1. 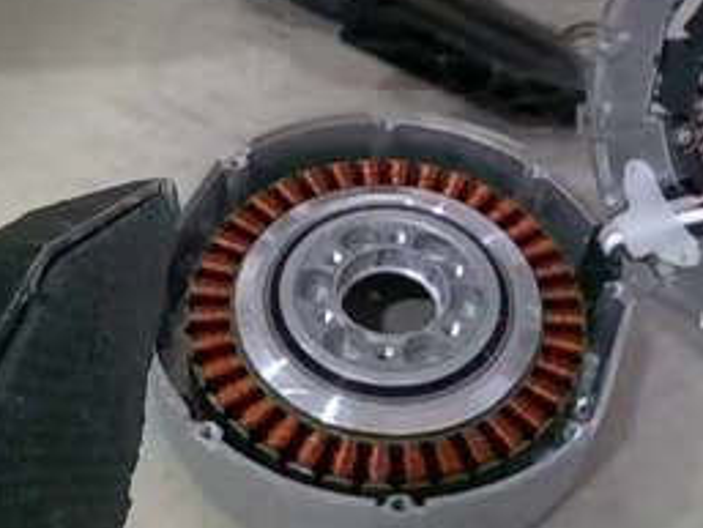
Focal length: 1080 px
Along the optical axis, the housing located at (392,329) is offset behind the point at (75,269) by 13 cm.
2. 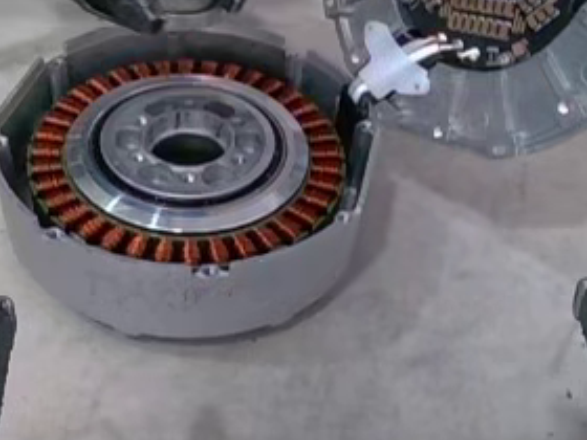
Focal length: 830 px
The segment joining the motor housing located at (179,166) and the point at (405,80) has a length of 6 cm.
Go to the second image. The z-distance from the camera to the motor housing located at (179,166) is 19 cm.
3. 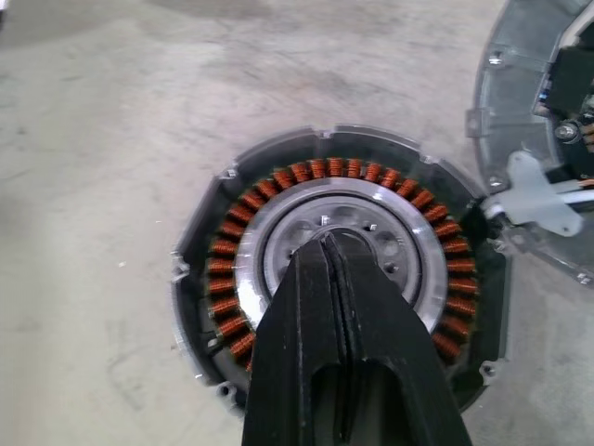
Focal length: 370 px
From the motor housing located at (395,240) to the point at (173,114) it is 11 cm.
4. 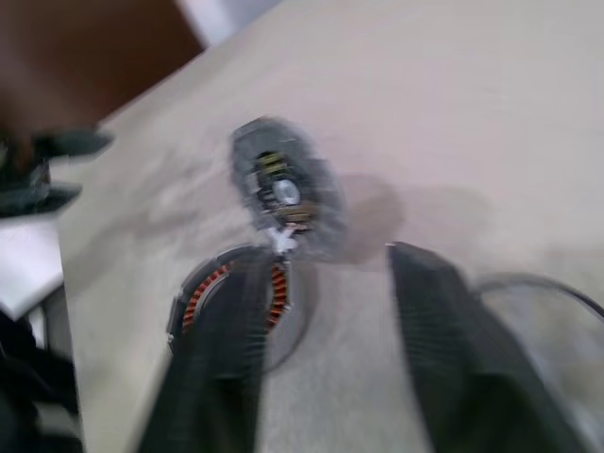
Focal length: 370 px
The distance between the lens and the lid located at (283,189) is 22 cm.
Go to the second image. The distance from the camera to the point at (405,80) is 20 cm.
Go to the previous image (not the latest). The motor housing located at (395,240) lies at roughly 11 cm from the camera.
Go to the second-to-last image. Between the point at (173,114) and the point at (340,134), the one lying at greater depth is the point at (173,114).
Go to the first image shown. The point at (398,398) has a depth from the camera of 19 cm.
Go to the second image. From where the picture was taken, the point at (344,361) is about 18 cm away.
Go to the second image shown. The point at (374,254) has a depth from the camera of 20 cm.
